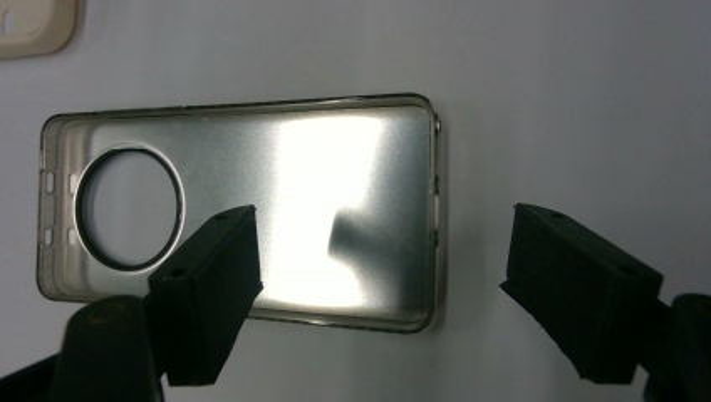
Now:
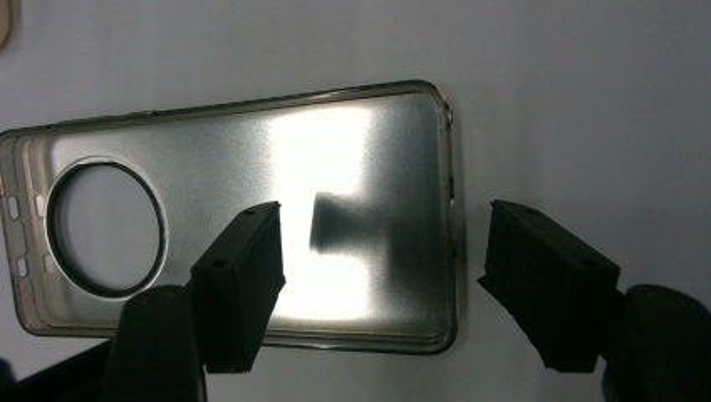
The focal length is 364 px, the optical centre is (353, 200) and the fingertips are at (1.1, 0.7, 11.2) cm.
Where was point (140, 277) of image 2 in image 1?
[152, 253]
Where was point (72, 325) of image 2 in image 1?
[84, 294]
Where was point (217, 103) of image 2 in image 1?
[241, 102]
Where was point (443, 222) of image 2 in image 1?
[428, 215]
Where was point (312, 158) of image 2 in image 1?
[319, 155]
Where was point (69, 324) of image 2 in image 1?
[81, 292]
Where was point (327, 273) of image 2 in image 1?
[322, 259]
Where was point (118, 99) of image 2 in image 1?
[156, 94]
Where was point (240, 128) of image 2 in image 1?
[259, 126]
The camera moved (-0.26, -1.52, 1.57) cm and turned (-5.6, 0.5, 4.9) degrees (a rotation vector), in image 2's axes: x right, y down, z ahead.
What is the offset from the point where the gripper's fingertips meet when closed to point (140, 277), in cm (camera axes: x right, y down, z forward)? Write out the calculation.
Match in image 1: (152, 253)
Lens distortion: small
Corrected for the turn = (152, 253) rotated by (5.6, -0.5, -4.9) degrees = (154, 234)
Disparity in y = 234 − 277 = -43 px
Pixels from centre = 234 − 200 = 34 px
Depth = (focal length × move down − pixels from centre × move ahead) / disparity = (364 × (-1.52) − 34 × 1.57) / (-43) = (-553.28 − 53.38) / (-43) = -606.66 / (-43) = 14.1 cm
Right of the camera = (x − centre x) × depth / focal length = (140 − 353) × 14.1 / 364 = -8.3 cm
Down from the camera = (y − centre y) × depth / focal length = (277 − 200) × 14.1 / 364 = 3.0 cm
From the fingertips = (right, down, depth) − fingertips = (-8.3, 3.0, 14.1) − (1.1, 0.7, 11.2) = (-9.4, 2.3, 2.9) cm
Is that point where the fingertips would close? no
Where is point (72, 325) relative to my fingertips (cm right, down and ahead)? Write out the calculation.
Match in image 1: (84, 294)
Lens distortion: small
Corrected for the turn = (84, 294) rotated by (5.6, -0.5, -4.9) degrees = (93, 280)
Disparity in y = 280 − 325 = -45 px
Pixels from centre = 280 − 200 = 80 px
Depth = (focal length × move down − pixels from centre × move ahead) / disparity = (364 × (-1.52) − 80 × 1.57) / (-45) = (-553.28 − 125.6) / (-45) = -678.88 / (-45) = 15.1 cm
Right of the camera ≈ -11.8 cm
Down from the camera ≈ 5.3 cm
From the fingertips = (right, down, depth) − fingertips = (-11.8, 5.3, 15.1) − (1.1, 0.7, 11.2) = (-12.9, 4.6, 3.9) cm
Is that point where the fingertips would close? no
